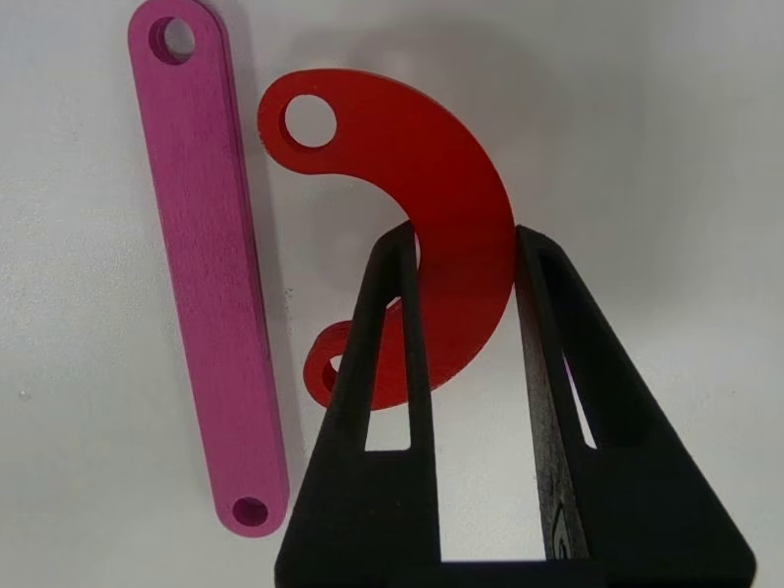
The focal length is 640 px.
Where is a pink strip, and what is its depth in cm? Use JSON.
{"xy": [187, 103], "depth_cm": 13.1}
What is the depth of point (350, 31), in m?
0.131
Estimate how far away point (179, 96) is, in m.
0.130
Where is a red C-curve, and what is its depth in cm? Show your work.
Pixel: (403, 145)
Endpoints: (319, 70), (496, 324)
Size in pixels = sqrt((496 - 319)^2 + (324 - 70)^2) = 310 px
Real size ≈ 5.8 cm
Depth = focal length * real size / size in pixels = 640 * 5.8 / 310 = 12.0 cm
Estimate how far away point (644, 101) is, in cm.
13.4
